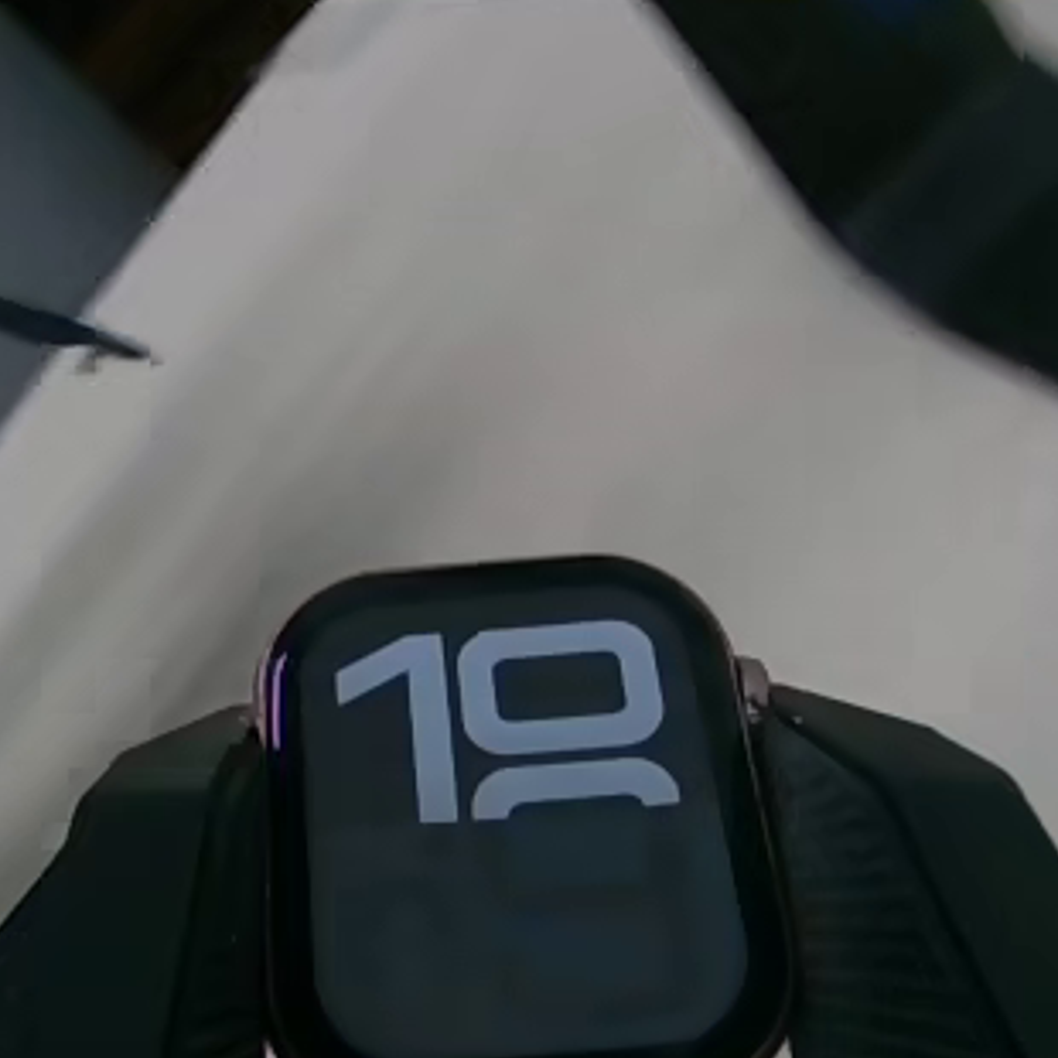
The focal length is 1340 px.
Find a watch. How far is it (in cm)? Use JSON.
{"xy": [523, 844], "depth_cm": 8.7}
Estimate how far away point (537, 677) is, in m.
0.094
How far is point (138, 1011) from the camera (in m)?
0.064
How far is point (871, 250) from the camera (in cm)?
27.0
